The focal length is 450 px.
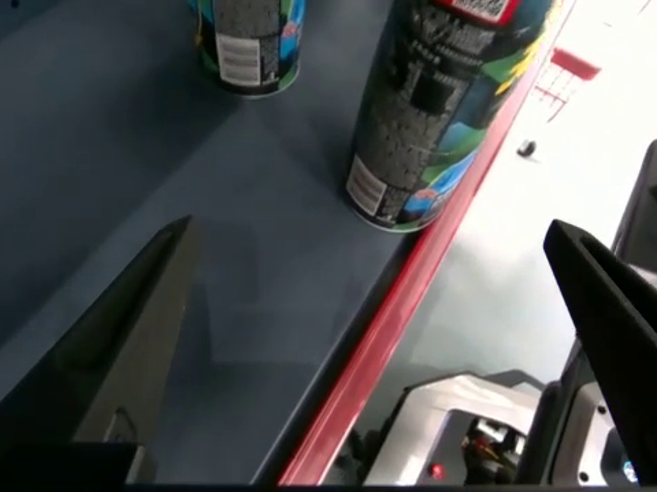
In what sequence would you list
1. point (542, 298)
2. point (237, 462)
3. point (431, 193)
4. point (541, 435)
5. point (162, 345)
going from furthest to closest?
point (542, 298), point (541, 435), point (431, 193), point (237, 462), point (162, 345)

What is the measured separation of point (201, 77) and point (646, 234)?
0.43 metres

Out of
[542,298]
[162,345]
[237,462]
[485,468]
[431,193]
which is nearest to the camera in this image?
[162,345]

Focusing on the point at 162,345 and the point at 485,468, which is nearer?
the point at 162,345

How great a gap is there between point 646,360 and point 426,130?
13.0cm

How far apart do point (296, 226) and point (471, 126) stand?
0.11 m

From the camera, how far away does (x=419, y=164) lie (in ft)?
0.69

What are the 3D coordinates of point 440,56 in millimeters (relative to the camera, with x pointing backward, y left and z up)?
(-162, -40, 69)

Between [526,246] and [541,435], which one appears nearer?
[541,435]

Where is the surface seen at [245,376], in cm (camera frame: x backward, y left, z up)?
(-21.9, 4.0, -6.4)

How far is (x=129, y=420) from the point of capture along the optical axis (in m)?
0.08

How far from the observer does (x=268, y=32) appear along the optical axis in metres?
0.26

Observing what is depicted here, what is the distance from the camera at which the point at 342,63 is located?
316mm

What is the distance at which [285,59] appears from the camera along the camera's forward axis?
0.28 m

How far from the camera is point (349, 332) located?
0.24m

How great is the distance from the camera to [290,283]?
0.24 metres

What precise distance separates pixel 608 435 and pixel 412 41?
356 mm

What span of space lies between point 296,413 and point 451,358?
3.476 ft

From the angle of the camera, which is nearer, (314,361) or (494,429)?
(314,361)

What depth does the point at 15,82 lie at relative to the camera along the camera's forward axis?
11.22 inches

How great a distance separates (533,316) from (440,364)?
1.106ft

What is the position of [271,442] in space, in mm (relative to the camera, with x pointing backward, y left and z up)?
(-207, 26, -91)

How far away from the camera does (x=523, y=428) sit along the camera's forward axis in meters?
0.92
